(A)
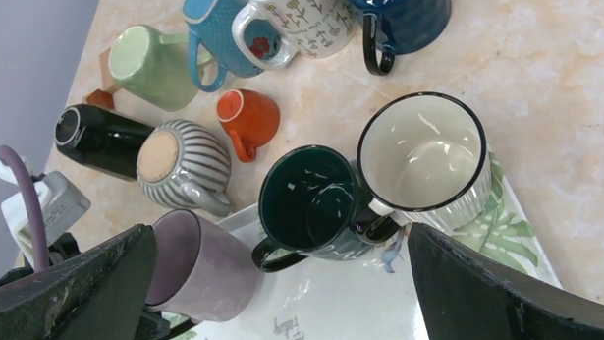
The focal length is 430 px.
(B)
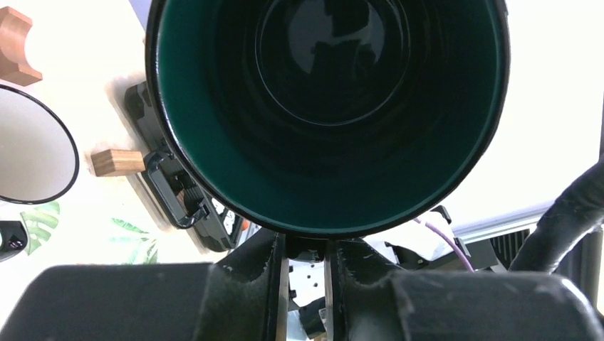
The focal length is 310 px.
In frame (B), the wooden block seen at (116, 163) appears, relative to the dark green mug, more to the left.
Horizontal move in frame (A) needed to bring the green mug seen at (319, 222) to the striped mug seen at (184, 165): left.
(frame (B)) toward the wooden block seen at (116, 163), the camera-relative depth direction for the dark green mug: farther
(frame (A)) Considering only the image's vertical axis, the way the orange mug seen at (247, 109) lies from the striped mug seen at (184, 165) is up.
